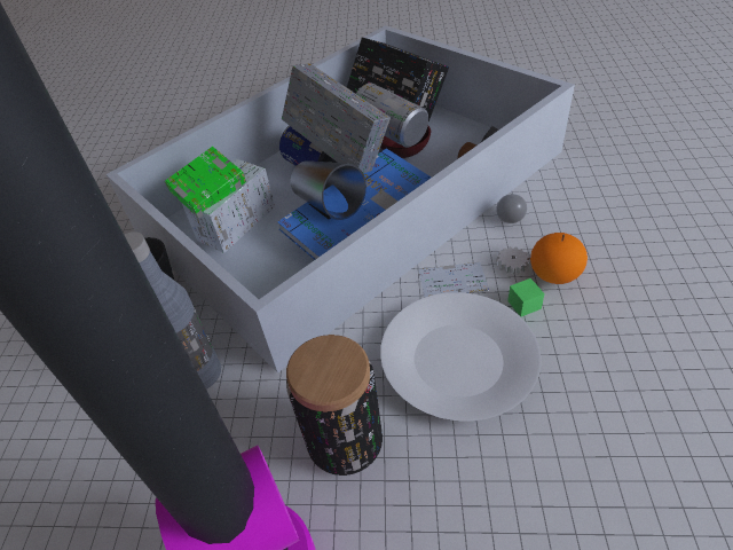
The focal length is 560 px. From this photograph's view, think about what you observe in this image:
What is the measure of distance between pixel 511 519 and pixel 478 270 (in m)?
0.333

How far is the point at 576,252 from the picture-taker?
716mm

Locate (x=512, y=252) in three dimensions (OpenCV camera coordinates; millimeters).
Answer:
(200, -31, 788)

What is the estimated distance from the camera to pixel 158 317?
0.276 metres

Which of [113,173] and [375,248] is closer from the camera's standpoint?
[375,248]

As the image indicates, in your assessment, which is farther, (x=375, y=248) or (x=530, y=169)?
(x=530, y=169)

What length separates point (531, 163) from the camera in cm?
89.8

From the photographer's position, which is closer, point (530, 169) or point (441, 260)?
point (441, 260)

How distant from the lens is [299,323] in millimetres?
675

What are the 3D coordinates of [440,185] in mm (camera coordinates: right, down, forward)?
(96, -118, 742)

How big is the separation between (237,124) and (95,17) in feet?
3.444

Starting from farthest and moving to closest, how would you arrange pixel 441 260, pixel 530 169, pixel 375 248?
1. pixel 530 169
2. pixel 441 260
3. pixel 375 248

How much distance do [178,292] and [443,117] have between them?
656 mm

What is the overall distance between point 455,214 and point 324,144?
22.9 centimetres

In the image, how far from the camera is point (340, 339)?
54.1 cm

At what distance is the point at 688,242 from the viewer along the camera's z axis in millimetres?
789

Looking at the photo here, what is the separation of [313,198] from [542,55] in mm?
671

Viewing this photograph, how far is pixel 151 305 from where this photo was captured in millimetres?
270

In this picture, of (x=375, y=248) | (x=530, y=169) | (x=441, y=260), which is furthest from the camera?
(x=530, y=169)

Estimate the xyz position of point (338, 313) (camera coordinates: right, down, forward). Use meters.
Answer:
(-0.037, 0.050, 0.724)

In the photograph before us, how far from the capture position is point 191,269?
29.08 inches

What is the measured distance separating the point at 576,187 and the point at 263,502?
69.0 cm

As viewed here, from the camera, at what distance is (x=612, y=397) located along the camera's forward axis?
0.640m
